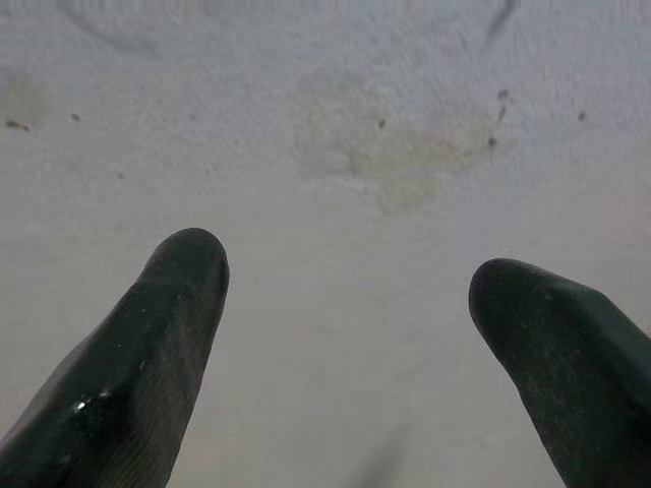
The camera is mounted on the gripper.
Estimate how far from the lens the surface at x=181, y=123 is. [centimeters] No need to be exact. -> 20 cm.
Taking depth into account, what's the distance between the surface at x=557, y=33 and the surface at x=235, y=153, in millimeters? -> 170 mm.
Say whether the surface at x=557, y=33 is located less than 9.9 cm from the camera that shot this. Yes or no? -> No.
